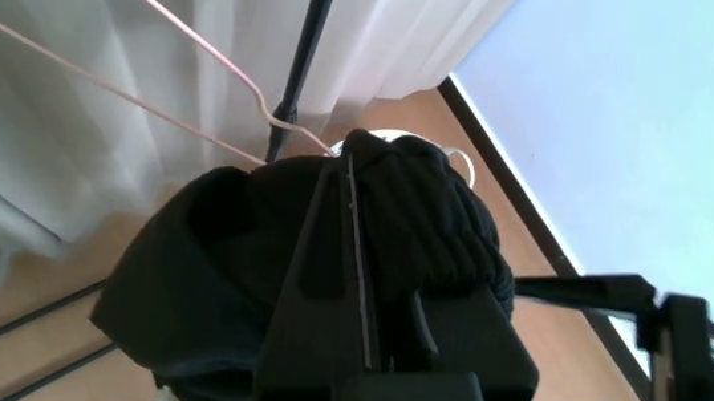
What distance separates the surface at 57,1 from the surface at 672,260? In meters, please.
About 1.559 metres.

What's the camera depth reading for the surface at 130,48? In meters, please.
About 0.704 metres.

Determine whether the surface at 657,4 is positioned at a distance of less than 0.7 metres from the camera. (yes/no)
No.

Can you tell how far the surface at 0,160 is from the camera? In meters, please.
About 0.702 metres.

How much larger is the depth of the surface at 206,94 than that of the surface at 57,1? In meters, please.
About 0.355 metres.

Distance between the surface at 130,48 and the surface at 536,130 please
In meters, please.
About 1.266 metres.

